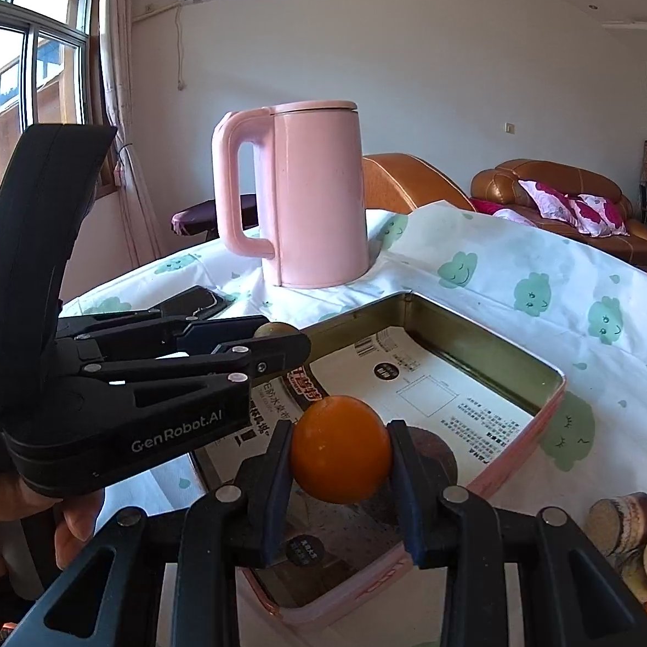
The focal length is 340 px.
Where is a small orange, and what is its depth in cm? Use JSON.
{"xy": [341, 449], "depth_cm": 9.8}
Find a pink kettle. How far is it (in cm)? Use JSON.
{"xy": [307, 145], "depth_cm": 30.4}
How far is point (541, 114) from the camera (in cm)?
206.9
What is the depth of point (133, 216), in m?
1.65
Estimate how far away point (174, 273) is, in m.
0.39
